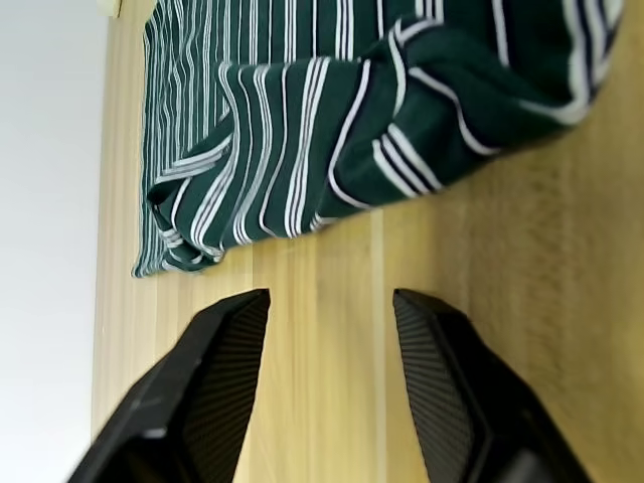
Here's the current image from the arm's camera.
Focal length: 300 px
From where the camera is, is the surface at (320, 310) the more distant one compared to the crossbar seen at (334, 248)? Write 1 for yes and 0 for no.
The camera can't see the crossbar from here.

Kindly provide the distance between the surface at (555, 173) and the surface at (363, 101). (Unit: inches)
About 2.5 inches.

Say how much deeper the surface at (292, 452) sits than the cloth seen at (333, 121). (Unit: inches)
My estimate is 1.3 inches.

